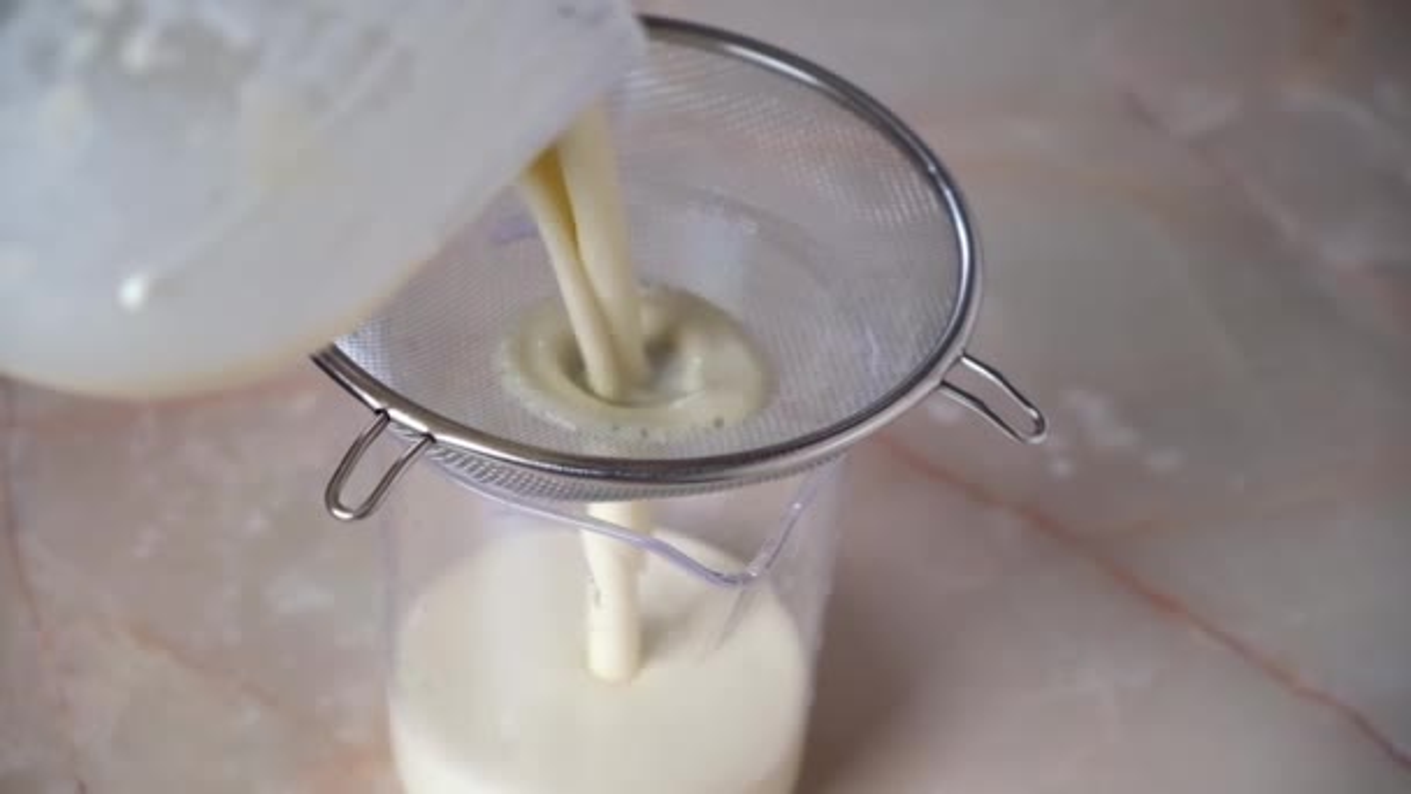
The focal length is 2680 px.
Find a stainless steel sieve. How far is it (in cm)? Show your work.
Pixel: (720, 235)
Edge pixels: (330, 486), (957, 193)
Size in the image = √((957 - 330)² + (486 - 193)²) = 692 px
Actual size ≈ 20.7 cm
Depth = focal length × actual size / size in the image = 2680 × 20.7 / 692 = 80.2 cm
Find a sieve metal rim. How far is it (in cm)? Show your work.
Pixel: (760, 456)
Edge pixels: (335, 504), (968, 226)
Size in the image = √((968 - 335)² + (504 - 226)²) = 691 px
Actual size ≈ 17.7 cm
Depth = focal length × actual size / size in the image = 2680 × 17.7 / 691 = 68.6 cm
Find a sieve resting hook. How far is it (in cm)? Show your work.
Pixel: (356, 458)
Edge pixels: (333, 514), (423, 435)
Size in the image = √((423 - 333)² + (514 - 435)²) = 120 px
Actual size ≈ 3.0 cm
Depth = focal length × actual size / size in the image = 2680 × 3.0 / 120 = 67.0 cm
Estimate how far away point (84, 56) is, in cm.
58.1
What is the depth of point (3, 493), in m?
0.884
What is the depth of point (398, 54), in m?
0.603
